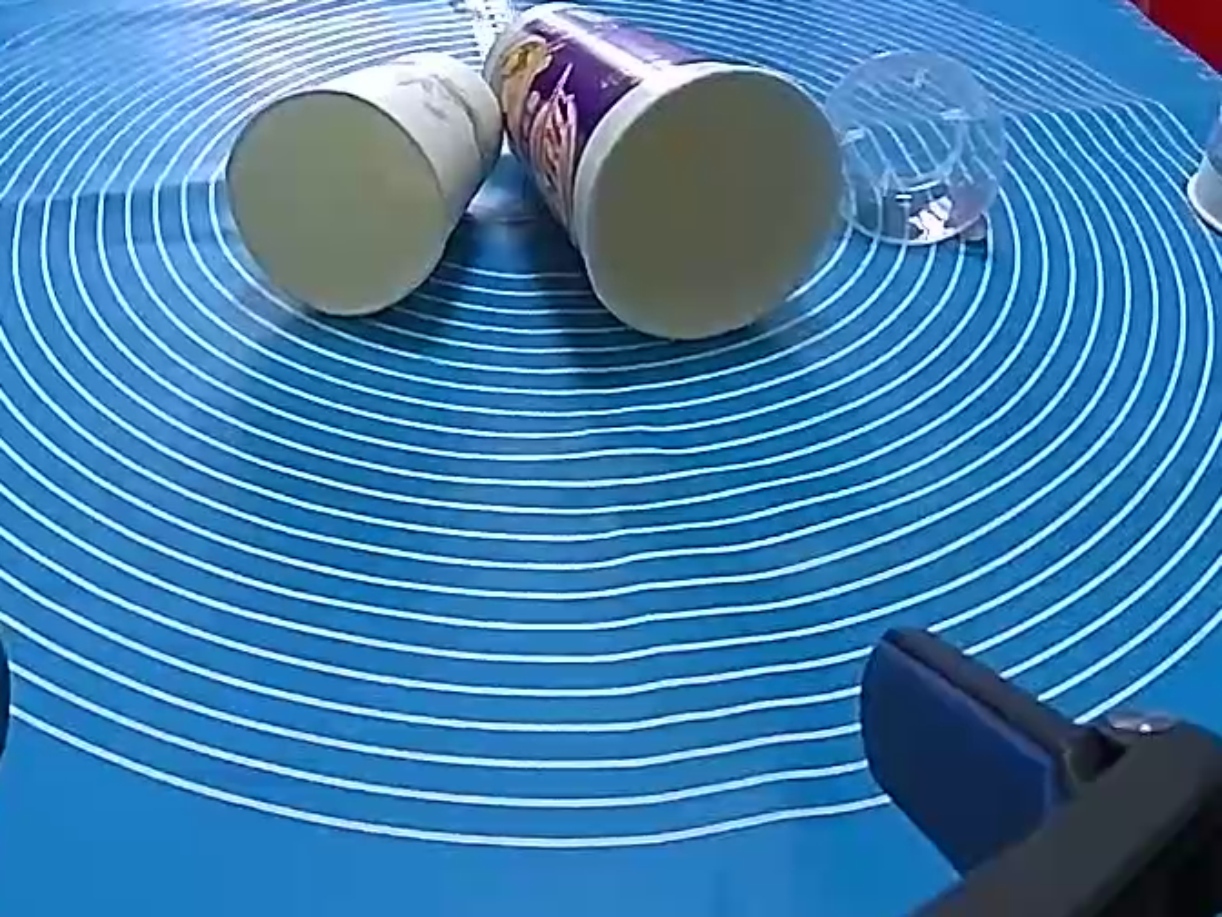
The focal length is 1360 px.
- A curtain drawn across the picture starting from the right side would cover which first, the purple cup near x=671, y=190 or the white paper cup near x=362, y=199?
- The purple cup
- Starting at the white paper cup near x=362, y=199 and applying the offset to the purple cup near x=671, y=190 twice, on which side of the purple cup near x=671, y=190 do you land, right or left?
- Right
